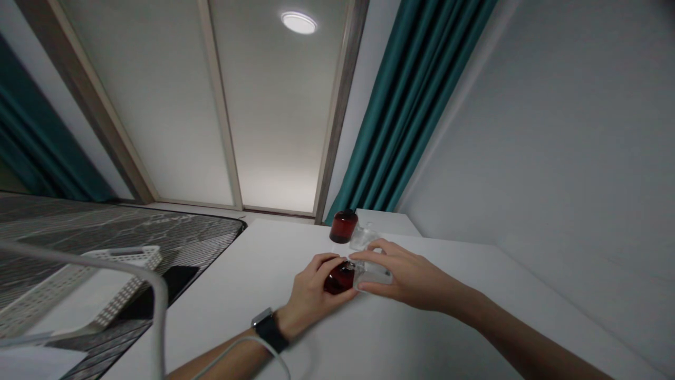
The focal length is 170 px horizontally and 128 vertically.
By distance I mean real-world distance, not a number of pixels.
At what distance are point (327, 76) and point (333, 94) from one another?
0.401 feet

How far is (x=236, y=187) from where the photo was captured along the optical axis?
164.2 cm

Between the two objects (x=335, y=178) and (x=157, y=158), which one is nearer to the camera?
(x=335, y=178)

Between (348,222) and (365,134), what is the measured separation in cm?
79.6

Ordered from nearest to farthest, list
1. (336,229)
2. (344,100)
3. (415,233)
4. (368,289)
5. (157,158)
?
(368,289), (336,229), (344,100), (415,233), (157,158)

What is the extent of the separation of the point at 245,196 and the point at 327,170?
99.2 centimetres

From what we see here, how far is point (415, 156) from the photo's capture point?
42.30 inches

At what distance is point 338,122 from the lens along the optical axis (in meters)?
1.086

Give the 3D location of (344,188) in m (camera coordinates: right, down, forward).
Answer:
(0.056, -0.043, 1.289)

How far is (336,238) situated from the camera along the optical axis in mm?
538

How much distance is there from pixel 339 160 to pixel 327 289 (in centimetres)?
107.9

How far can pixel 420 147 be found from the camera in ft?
3.422

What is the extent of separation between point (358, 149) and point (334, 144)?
0.671 feet

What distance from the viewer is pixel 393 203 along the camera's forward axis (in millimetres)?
1341

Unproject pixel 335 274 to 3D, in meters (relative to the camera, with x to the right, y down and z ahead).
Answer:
(-0.003, 0.189, 0.287)

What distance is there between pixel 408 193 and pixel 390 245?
4.145ft

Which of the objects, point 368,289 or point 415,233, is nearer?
point 368,289

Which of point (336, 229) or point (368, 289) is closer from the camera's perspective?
point (368, 289)

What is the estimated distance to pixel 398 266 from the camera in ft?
0.746

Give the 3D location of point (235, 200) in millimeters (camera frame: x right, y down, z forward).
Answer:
(-1089, 119, 1776)

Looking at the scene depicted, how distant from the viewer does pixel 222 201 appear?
177.3cm

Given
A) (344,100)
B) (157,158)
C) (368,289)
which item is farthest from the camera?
(157,158)

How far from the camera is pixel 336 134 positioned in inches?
44.38
